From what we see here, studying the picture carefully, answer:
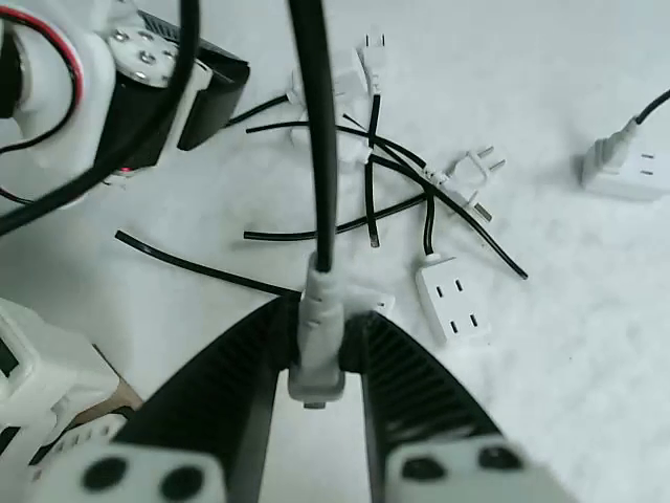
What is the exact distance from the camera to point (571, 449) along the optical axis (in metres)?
0.253

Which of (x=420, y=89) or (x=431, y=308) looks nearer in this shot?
(x=431, y=308)

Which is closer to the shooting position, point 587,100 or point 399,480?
point 399,480

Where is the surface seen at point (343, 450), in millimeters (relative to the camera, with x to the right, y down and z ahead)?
(8, 113, 263)

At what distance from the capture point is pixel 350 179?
0.338 m

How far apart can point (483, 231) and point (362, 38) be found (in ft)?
0.662

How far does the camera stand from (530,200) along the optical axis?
1.041ft

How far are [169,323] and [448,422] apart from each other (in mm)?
253

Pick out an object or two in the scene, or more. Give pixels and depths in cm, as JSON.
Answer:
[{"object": "loose white two-prong plug", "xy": [471, 172], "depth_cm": 32.8}]

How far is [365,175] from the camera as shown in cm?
33.4

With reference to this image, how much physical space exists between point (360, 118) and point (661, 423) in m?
0.267

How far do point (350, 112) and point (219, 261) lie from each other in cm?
14.8

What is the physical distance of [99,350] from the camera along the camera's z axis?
30.3 centimetres

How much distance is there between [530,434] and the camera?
258 mm

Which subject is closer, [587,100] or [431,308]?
[431,308]

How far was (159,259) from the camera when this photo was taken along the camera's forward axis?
32.2 cm

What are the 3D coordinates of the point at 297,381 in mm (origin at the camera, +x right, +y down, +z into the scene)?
(-9, 37, 130)

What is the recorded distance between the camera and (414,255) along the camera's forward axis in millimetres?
310
